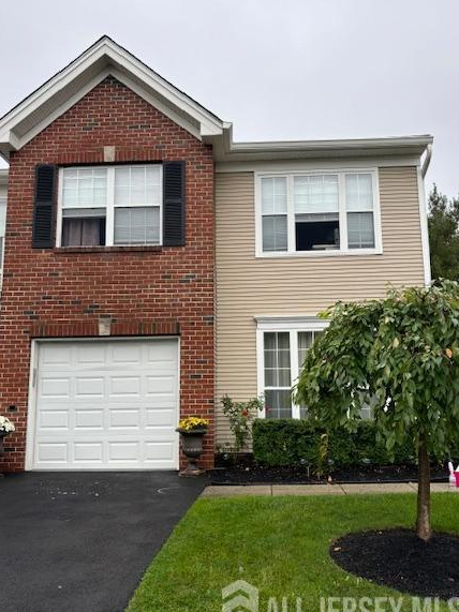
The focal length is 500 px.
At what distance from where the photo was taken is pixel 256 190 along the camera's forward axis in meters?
10.2

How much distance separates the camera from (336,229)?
10054mm

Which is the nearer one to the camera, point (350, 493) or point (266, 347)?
point (350, 493)

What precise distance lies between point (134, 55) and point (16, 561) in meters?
8.50

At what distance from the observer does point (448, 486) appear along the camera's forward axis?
22.9 feet

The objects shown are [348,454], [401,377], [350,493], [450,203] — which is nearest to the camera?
[401,377]

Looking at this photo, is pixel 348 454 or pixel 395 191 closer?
pixel 348 454

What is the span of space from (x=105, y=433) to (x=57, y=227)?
3875 mm

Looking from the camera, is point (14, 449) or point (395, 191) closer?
point (14, 449)

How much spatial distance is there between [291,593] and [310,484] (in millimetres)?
3962

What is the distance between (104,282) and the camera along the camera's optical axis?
894cm

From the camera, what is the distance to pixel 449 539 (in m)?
4.46

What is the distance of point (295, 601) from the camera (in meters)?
3.34

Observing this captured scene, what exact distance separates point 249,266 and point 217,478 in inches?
167

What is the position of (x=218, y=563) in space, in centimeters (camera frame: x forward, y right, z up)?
(406, -9, -213)

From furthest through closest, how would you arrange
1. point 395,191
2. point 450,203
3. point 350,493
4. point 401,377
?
point 450,203, point 395,191, point 350,493, point 401,377

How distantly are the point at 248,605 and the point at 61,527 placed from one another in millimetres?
2786

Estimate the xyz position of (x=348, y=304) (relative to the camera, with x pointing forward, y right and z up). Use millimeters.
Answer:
(4618, 1105, 9)

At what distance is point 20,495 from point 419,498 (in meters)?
5.23

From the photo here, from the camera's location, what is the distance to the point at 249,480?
763 centimetres

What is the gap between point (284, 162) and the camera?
10173 mm

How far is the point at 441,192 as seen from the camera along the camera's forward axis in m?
27.9

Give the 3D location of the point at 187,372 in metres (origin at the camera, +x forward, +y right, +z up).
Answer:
(8.59, -0.74, -1.16)
